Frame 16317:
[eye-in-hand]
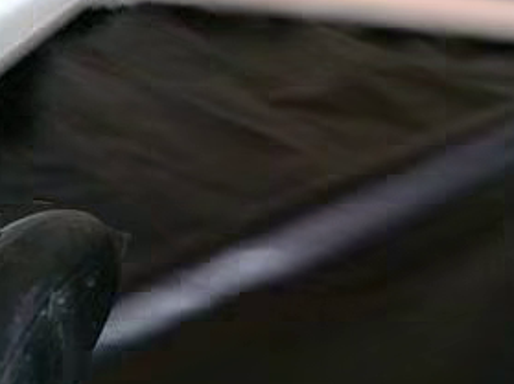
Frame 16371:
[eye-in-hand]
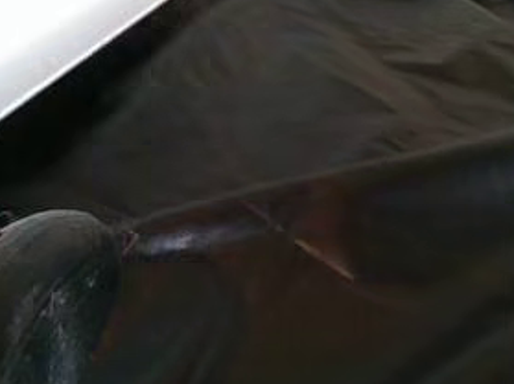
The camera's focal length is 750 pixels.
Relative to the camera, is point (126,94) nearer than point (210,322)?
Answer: no
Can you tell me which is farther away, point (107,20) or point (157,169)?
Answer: Point (107,20) sits farther back.
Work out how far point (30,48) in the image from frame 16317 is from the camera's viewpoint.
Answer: Close to 408 millimeters.
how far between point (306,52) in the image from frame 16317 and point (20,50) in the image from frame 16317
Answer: Just about 172 millimeters.
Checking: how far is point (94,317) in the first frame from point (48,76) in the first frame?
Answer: The distance is about 330 millimeters.
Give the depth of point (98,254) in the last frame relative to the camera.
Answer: It's about 90 millimeters away.
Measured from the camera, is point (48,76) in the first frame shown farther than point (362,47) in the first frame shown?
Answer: no
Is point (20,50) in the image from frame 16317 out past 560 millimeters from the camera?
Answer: no
